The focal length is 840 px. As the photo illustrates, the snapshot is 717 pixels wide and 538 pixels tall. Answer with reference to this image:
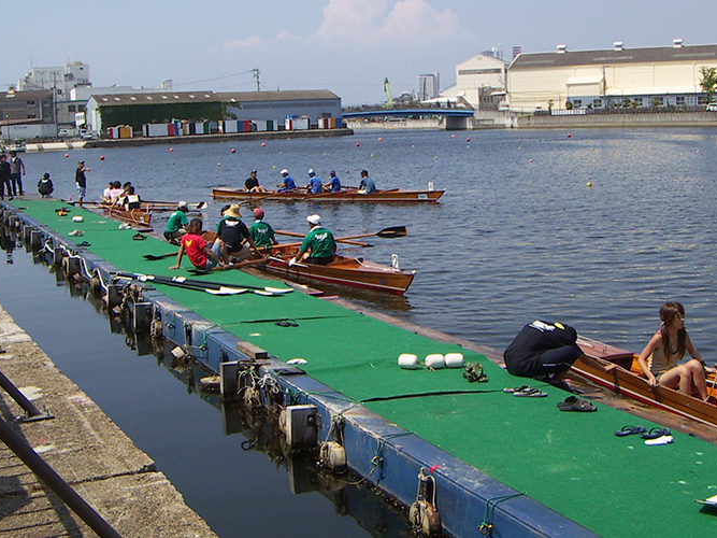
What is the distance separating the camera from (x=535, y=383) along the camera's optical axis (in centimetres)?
1059

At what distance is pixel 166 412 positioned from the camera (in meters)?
13.0

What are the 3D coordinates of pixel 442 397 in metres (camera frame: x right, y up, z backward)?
(1.01, -1.55, -10.14)

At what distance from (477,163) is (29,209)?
162 feet

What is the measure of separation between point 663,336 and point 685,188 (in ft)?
129

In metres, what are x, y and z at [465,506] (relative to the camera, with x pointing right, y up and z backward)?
(0.95, -2.08, -7.39)

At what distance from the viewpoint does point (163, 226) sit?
120 feet

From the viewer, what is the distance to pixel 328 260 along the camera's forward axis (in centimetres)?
2111

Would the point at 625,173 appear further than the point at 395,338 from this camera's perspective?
Yes

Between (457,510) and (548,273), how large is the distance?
17.6 meters

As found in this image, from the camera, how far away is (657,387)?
33.3ft

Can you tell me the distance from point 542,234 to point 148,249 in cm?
1550

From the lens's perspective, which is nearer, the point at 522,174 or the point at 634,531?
the point at 634,531

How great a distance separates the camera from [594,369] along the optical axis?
11.2 metres

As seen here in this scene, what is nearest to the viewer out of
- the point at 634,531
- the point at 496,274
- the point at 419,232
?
the point at 634,531

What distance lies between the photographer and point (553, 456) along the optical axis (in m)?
8.13

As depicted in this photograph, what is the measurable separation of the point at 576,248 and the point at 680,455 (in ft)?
69.6

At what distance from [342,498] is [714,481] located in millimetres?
4012

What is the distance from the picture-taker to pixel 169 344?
16.4 m

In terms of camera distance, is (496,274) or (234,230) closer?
(234,230)

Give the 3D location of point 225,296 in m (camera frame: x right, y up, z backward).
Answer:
(-2.68, -0.55, -17.07)

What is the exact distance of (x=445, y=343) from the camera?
1303cm

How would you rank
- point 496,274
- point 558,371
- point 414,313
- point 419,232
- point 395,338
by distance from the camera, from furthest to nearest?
point 419,232
point 496,274
point 414,313
point 395,338
point 558,371
